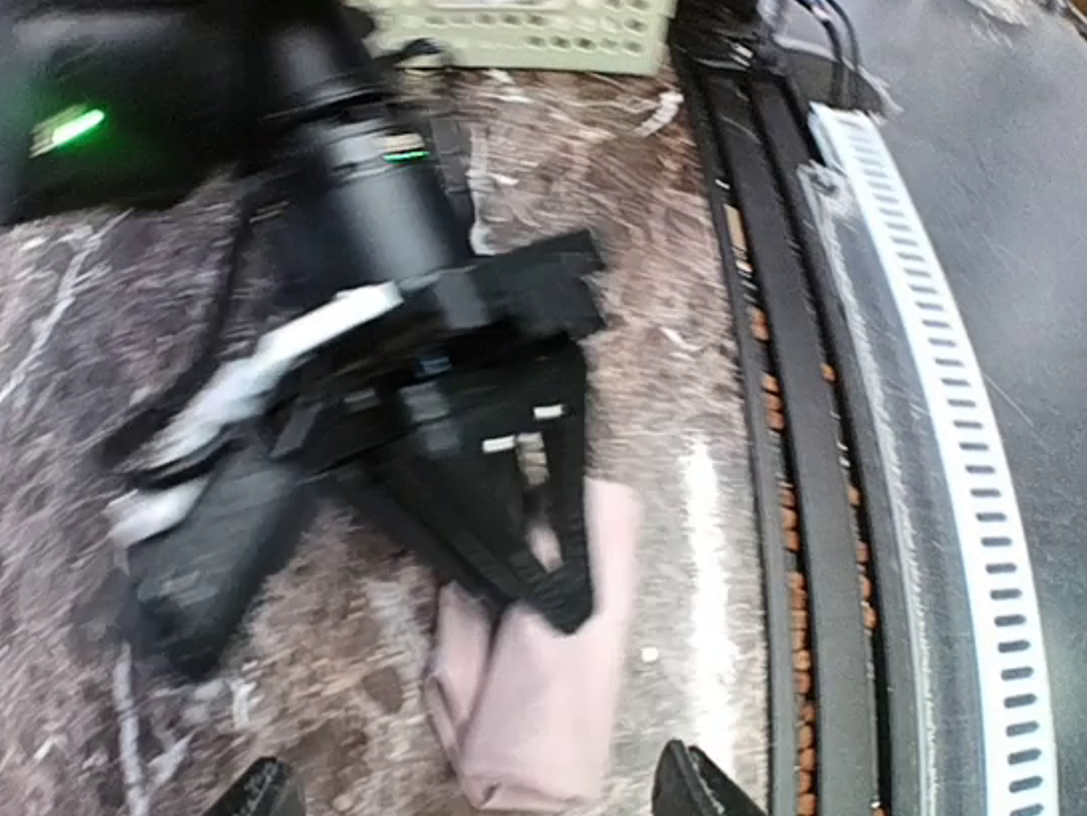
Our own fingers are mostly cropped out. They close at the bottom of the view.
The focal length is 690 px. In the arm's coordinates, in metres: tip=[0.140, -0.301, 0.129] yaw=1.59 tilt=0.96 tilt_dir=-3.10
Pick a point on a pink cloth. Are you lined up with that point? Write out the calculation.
Pink cloth: pixel (523, 697)
Spot straight below the gripper: (491, 791)
Gap right in the picture ≈ 0.010 m
Gap up in the picture ≈ 0.027 m
Picture right, in the arm's axes = (cos(yaw), sin(yaw)) = (cos(1.59), sin(1.59)) = (-0.019, 1.000)
Picture up, in the arm's axes = (-sin(yaw), cos(yaw)) = (-1.000, -0.019)
Move = gap right × picture right + gap up × picture up = 0.010 × (-0.019, 1.000) + 0.027 × (-1.000, -0.019) = (-0.027, 0.009) m
Goal = tip + move = (0.140, -0.301) + (-0.027, 0.009) = (0.113, -0.292) m
Length of the move = √((-0.027)² + 0.009²) = 0.028 m
Lined up (within 0.02 m)? 0.028 ≥ 0.02, so no
